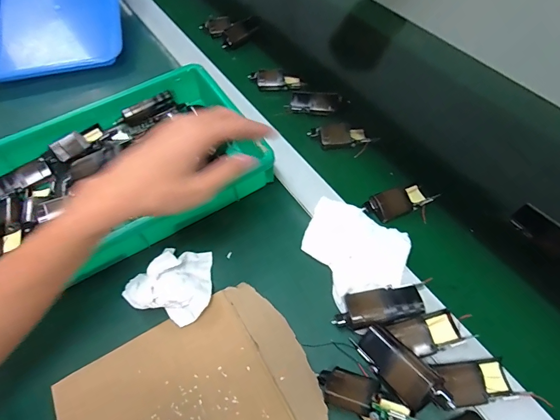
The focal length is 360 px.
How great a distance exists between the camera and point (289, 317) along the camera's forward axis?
1.289ft

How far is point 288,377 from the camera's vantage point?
35.6cm

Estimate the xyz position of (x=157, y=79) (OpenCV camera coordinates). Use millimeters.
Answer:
(-187, -199, 552)

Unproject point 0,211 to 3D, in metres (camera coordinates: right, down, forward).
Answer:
(-0.364, 0.002, 0.470)

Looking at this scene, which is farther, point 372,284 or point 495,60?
point 372,284

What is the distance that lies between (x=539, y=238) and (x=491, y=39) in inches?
10.92

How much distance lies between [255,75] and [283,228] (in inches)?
12.62

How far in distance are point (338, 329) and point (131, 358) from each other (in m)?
0.22

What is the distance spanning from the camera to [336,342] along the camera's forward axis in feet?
1.23

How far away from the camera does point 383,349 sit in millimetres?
342

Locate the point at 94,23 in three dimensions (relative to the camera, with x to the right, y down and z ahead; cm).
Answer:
(-42.6, -43.0, 83.2)

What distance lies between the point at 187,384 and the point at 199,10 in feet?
3.58

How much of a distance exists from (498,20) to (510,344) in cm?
34.6

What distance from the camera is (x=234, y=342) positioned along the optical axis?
37.9 cm

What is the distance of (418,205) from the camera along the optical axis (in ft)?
1.52

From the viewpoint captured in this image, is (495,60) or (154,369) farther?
(154,369)

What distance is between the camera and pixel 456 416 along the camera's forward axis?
1.086 feet

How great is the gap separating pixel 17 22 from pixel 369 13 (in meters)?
1.05

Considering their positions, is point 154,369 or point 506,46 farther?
point 154,369

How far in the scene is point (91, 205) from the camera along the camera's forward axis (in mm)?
281

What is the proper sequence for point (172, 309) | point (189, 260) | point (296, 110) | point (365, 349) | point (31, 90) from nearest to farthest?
1. point (365, 349)
2. point (172, 309)
3. point (189, 260)
4. point (296, 110)
5. point (31, 90)

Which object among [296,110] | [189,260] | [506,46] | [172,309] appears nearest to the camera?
[506,46]

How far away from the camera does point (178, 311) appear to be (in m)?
0.39
